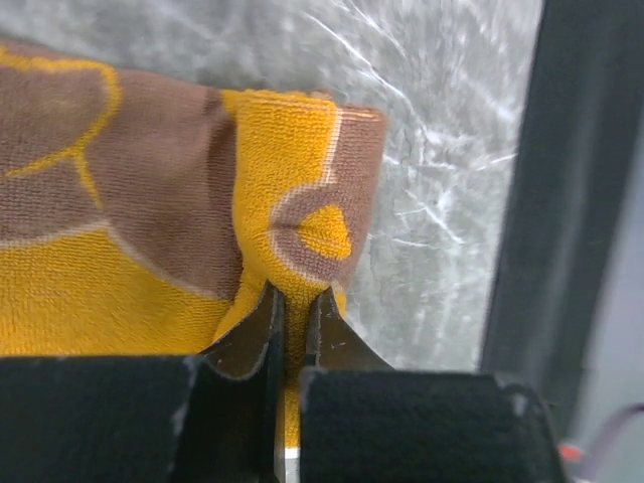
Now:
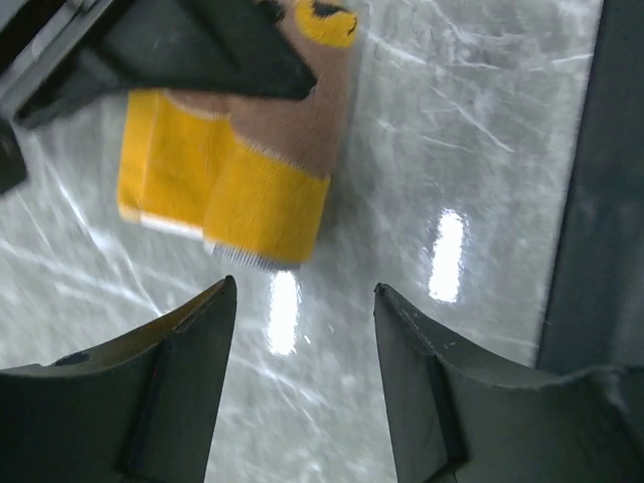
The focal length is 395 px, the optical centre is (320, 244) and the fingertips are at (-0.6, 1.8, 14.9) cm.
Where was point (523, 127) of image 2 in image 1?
[471, 220]
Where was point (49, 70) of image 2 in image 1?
out of view
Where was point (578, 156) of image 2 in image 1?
[503, 240]
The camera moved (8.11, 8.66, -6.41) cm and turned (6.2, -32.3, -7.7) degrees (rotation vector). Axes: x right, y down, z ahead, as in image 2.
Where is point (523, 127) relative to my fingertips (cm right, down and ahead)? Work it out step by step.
Same point in image 1: (471, 220)
Lens distortion: small
Without the rotation = (471, 220) rotated by (-6.2, 32.3, 7.7) degrees = (849, 316)
Shift in x = 849 − 523 = 326 px
Pixels from centre = 849 − 320 = 529 px
Depth = (focal length × move right − pixels from centre × move ahead) / shift = (395 × 8.11 − 529 × (-6.41)) / 326 = (3203.45 − (-3390.89)) / 326 = 6594.34 / 326 = 20.2 cm
Right of the camera = (x − centre x) × depth / focal length = (523 − 320) × 20.2 / 395 = 10.4 cm
Down from the camera = (y − centre y) × depth / focal length = (127 − 244) × 20.2 / 395 = -6.0 cm
Offset = (right, down, depth) − fingertips = (10.4, -6.0, 20.2) − (-0.6, 1.8, 14.9) = (11.0, -7.8, 5.3) cm
Would the fingertips close on that exact spot? no
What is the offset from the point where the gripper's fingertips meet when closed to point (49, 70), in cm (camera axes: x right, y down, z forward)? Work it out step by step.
Same point in image 1: out of view, so can't triangulate
Depth by eye ≈ 14.3 cm
Right of the camera = (x − centre x) × depth / focal length = (49 − 320) × 14.3 / 395 = -9.8 cm
Down from the camera = (y − centre y) × depth / focal length = (70 − 244) × 14.3 / 395 = -6.3 cm
Offset = (right, down, depth) − fingertips = (-9.8, -6.3, 14.3) − (-0.6, 1.8, 14.9) = (-9.2, -8.1, -0.6) cm
Would the fingertips close on that exact spot? no
